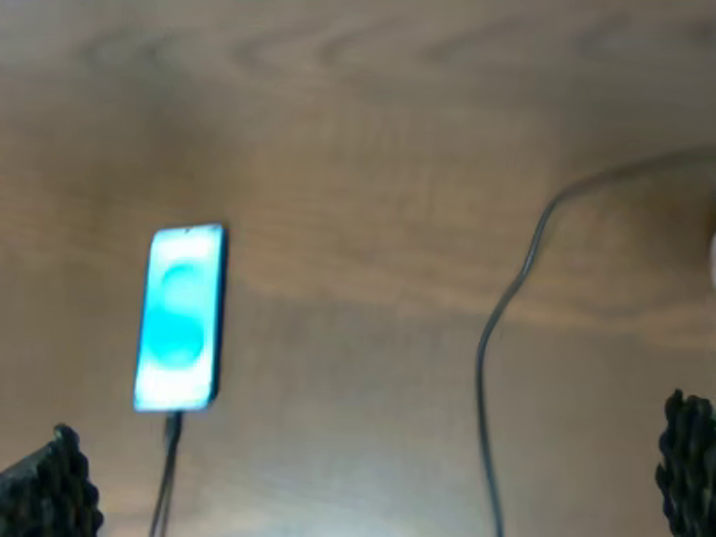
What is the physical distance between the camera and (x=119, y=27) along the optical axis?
2.097ft

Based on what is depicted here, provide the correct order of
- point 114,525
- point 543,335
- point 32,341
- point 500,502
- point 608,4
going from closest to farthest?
point 500,502
point 543,335
point 114,525
point 608,4
point 32,341

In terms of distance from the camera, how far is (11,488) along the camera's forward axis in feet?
0.25

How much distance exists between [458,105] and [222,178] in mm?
229

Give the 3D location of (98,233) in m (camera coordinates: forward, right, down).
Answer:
(0.561, -0.254, -0.035)

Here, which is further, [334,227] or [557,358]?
[334,227]

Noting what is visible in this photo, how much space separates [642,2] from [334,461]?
474mm

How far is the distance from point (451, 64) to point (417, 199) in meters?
0.14

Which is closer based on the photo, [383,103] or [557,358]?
[557,358]

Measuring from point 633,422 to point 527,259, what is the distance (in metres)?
0.14

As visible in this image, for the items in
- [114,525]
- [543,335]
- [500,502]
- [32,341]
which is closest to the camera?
[500,502]

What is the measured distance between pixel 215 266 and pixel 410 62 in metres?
0.26

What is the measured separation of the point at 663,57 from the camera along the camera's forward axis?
1.585 ft

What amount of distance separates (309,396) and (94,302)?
0.23m

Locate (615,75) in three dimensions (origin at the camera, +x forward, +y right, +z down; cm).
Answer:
(48.9, 22.1, -16.6)

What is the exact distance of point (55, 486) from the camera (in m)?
0.08

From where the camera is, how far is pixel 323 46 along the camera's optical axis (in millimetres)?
566

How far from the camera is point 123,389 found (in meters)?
0.51

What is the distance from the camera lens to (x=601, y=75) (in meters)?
0.49

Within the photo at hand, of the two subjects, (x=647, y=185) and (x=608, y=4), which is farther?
(x=608, y=4)

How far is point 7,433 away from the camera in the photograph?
51.9 centimetres

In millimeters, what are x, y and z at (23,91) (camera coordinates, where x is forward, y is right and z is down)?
(644, -378, -201)

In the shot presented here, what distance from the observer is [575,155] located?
475 mm
